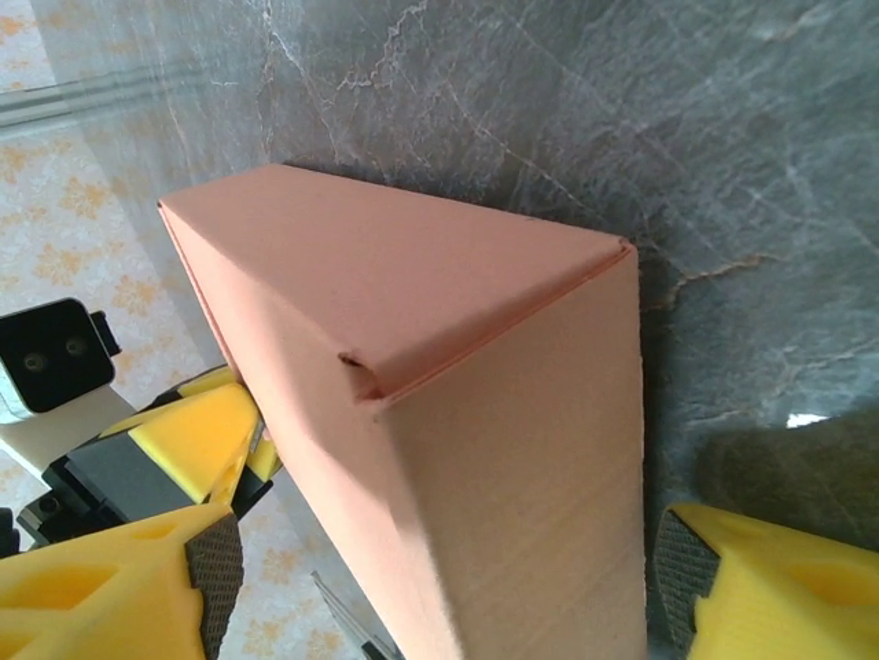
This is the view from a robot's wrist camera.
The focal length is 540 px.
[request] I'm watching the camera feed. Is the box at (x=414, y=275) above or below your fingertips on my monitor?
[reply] above
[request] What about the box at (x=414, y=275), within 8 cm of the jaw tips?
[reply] yes
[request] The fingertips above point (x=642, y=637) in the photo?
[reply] yes
